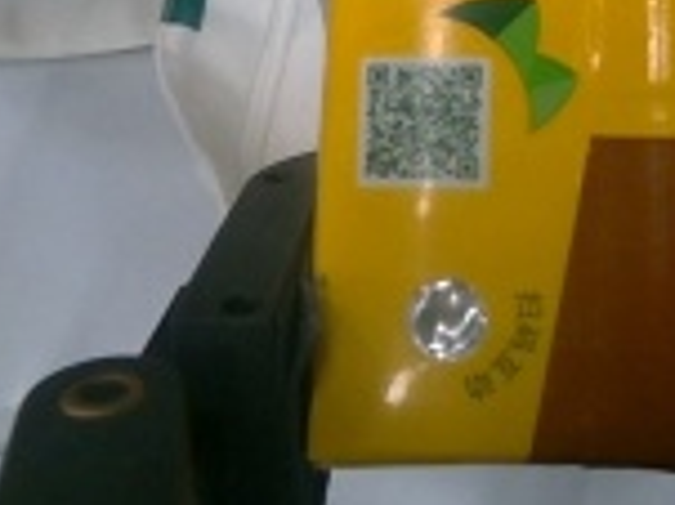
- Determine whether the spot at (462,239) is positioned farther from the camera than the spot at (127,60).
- nope
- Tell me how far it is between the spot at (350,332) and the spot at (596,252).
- 2.2 cm
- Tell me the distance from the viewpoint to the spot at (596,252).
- 8.1 cm
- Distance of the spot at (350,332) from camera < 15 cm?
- yep
